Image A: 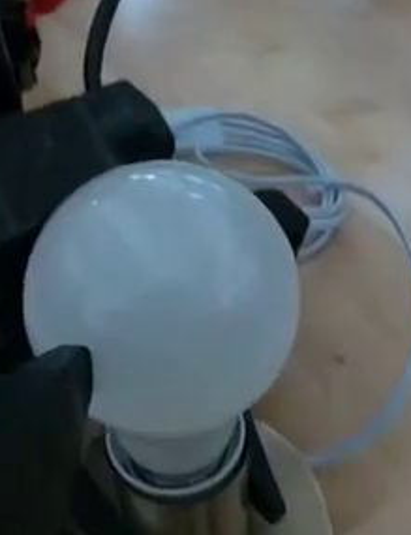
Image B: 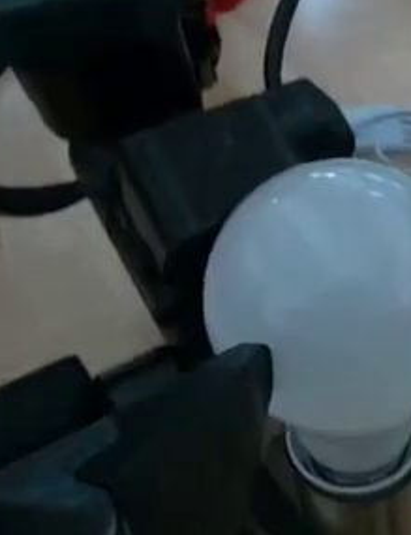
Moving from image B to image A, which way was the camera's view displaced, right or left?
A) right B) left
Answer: A
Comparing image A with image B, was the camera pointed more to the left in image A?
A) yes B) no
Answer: B
